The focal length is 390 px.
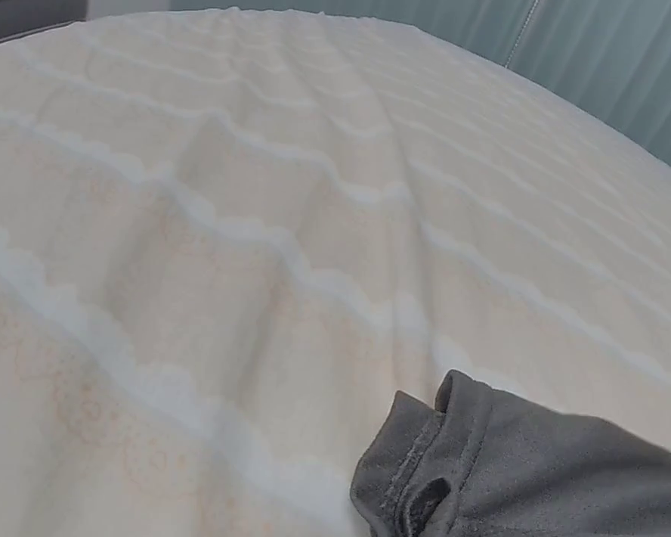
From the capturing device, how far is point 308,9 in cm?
150.1

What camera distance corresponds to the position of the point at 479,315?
0.556 ft

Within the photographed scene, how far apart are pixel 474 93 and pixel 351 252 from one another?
1.605 feet

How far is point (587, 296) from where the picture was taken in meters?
0.207

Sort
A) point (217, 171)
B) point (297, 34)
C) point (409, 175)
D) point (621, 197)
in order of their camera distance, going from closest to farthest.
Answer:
point (217, 171) → point (409, 175) → point (621, 197) → point (297, 34)

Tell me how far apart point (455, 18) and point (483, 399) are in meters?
1.573

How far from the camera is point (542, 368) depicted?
0.152 meters

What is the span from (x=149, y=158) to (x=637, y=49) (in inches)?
61.17

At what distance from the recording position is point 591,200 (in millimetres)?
341

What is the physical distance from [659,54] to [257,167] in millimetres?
1533

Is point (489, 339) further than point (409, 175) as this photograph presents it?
No

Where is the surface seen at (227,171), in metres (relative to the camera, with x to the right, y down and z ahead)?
(-0.058, -0.053, 0.213)

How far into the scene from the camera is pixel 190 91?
0.989ft

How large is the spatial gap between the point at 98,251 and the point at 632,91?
1598mm

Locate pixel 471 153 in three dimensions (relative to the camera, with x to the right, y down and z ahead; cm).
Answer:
(11.3, -10.2, 32.8)

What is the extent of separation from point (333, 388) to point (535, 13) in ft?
5.122

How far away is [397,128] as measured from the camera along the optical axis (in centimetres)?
32.2

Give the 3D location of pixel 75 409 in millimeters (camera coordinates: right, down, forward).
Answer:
(-76, 36, 99)

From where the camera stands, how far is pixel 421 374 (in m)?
0.134

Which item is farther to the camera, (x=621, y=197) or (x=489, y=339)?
(x=621, y=197)

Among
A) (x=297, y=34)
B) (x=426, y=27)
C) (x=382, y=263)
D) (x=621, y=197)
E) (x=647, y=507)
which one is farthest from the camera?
(x=426, y=27)

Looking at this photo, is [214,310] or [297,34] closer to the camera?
[214,310]

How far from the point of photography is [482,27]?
128.1 cm
